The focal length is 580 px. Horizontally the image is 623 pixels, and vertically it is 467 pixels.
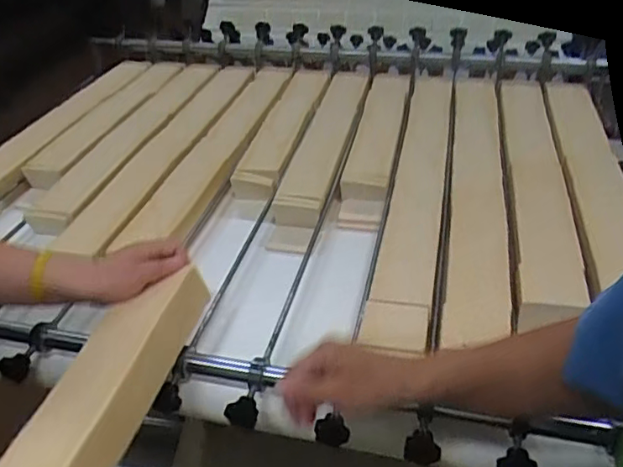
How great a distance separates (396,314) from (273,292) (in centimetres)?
28.8

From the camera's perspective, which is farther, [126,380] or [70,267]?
[70,267]

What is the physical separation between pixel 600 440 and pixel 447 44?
48.72 inches

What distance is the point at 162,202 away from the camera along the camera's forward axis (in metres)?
0.976

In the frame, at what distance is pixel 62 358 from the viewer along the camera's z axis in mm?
728

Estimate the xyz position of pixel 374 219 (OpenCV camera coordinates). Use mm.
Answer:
(103, -23, 939)

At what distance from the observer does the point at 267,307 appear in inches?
35.70

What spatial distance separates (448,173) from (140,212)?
511mm

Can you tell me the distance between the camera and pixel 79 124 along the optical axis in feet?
4.322

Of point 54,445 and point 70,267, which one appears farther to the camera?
point 70,267

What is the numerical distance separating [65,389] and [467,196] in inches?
24.24

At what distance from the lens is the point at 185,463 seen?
1.512m

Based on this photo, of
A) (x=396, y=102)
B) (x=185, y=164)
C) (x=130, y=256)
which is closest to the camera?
(x=130, y=256)

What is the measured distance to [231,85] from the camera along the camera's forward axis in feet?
4.581

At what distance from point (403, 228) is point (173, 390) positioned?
1.276 ft

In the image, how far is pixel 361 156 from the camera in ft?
3.299

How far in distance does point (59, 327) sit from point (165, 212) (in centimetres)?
31.8

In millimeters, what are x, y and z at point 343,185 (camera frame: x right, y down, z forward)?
(55, -82, 976)

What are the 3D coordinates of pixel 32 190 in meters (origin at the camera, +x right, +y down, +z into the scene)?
(-0.495, -0.077, 1.020)

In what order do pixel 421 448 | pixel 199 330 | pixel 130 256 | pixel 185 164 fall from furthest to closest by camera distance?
pixel 185 164 → pixel 199 330 → pixel 130 256 → pixel 421 448

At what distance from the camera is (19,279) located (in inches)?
25.01

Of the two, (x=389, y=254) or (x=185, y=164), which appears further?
(x=185, y=164)

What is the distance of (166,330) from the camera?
64.5cm
